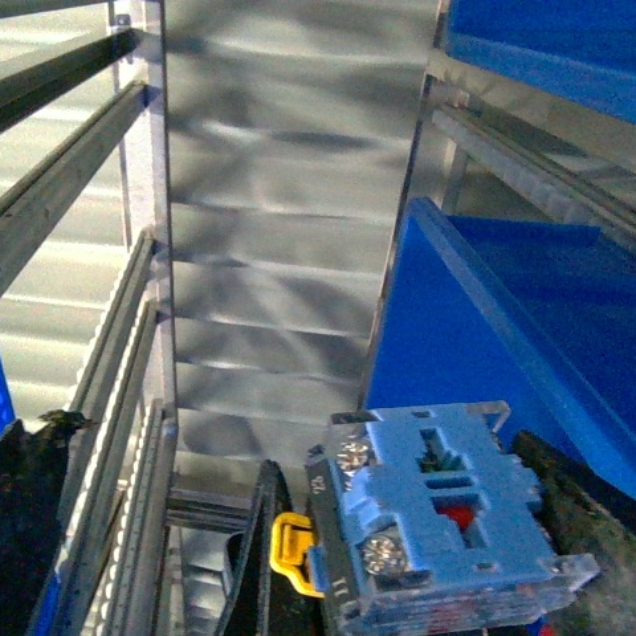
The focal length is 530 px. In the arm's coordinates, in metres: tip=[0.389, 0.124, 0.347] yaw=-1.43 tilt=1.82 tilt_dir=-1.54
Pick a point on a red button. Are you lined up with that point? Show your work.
Red button: pixel (461, 516)
Spot straight below the gripper: (339, 451)
Error right in the image ≈ -0.009 m (measured parallel to the ground, though from here the point appears right of the landing spot)
Error up in the image ≈ 0.001 m
Image right, in the arm's axes = (cos(yaw), sin(yaw)) = (cos(-1.43), sin(-1.43)) = (0.140, -0.990)
Image up, in the arm's axes = (-sin(yaw), cos(yaw)) = (0.990, 0.140)
Move = error right × image right + error up × image up = -0.009 × (0.140, -0.990) + 0.001 × (0.990, 0.140) = (0.000, 0.009) m
Target = tip + move = (0.389, 0.124) + (0.000, 0.009) = (0.389, 0.133) m
Length of the move = √(0.000² + 0.009²) = 0.009 m
Lined up (within 0.02 m)? 0.009 < 0.02, so yes
